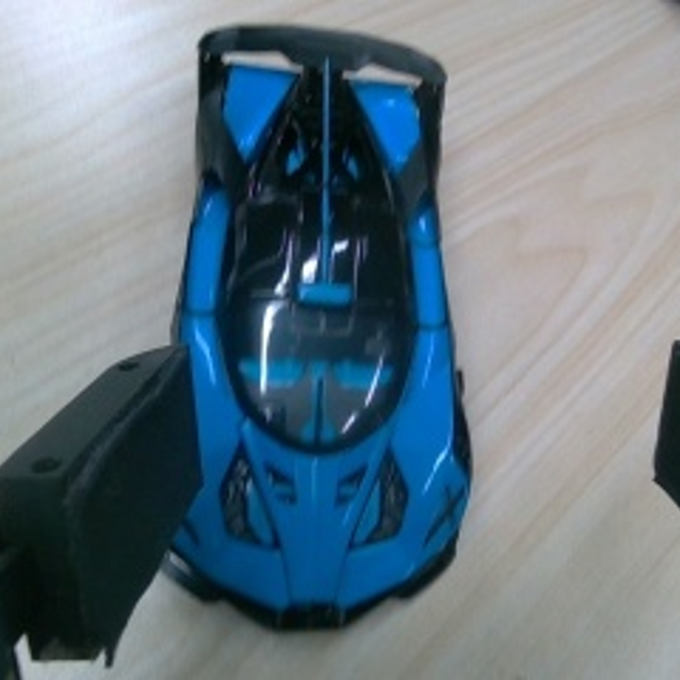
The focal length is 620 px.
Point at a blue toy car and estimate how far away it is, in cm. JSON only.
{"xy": [321, 531], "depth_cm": 12.5}
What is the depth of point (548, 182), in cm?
20.9
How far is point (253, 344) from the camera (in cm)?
13.5
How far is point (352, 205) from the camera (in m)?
0.15
